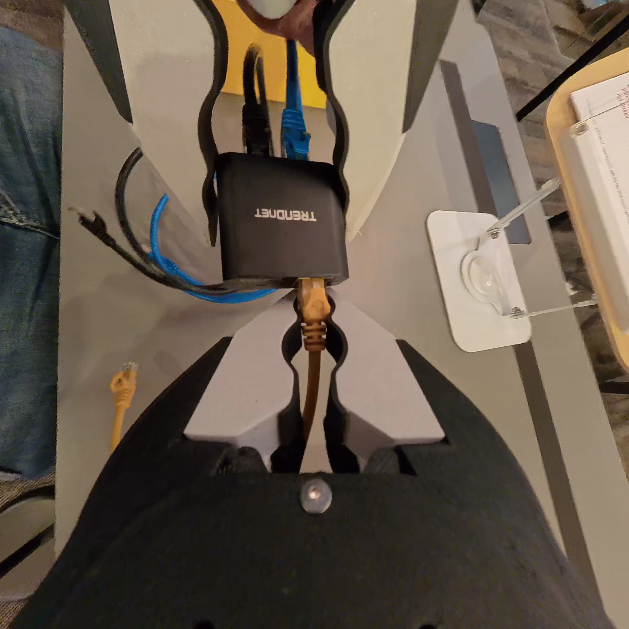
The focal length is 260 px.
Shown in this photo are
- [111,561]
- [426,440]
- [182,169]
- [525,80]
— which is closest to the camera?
[111,561]

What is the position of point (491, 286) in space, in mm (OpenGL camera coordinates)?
(280, 45, -418)

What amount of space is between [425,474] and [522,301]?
0.506m

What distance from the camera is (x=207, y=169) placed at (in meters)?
0.101

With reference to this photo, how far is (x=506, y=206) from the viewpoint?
48.9 cm

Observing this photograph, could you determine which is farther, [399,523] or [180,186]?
[180,186]

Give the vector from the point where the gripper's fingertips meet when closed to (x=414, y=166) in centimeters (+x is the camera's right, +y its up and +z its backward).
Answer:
(16.2, 22.7, -27.8)

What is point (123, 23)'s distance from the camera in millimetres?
72

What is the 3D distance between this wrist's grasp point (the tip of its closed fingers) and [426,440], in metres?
0.103

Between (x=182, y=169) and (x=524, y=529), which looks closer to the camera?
(x=524, y=529)

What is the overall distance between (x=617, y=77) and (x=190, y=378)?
461mm

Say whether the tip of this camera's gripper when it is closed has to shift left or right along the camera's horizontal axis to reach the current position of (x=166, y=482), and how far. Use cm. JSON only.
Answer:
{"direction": "left", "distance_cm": 3.1}

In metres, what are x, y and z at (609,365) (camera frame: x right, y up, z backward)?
(1.801, -0.311, -1.612)

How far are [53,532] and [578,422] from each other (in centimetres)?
120.4

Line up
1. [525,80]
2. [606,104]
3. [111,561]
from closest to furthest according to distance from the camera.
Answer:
1. [111,561]
2. [606,104]
3. [525,80]

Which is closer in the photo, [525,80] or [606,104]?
[606,104]

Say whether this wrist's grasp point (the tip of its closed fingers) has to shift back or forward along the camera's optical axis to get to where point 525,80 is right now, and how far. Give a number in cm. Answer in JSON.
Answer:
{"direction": "forward", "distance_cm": 182.3}

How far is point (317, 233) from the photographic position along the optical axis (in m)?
0.110

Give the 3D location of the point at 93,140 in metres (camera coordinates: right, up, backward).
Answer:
(-0.234, 0.185, -0.280)

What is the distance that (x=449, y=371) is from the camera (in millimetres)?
371

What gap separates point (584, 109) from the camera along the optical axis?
26.9 cm

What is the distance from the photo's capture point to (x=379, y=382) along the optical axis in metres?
0.078

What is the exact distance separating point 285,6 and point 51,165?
33.3 cm

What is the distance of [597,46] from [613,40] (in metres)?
0.048

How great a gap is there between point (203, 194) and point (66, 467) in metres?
0.264

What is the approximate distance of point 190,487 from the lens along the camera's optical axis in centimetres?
5.1

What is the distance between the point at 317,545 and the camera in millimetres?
43
